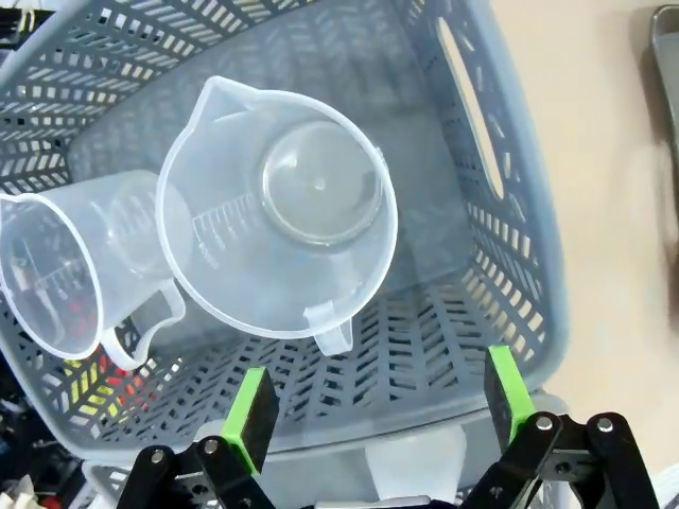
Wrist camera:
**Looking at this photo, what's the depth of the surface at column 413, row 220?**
247 mm

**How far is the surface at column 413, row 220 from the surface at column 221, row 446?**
188 mm

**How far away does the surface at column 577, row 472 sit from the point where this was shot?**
77 mm

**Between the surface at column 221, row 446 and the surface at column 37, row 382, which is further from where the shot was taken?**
the surface at column 37, row 382

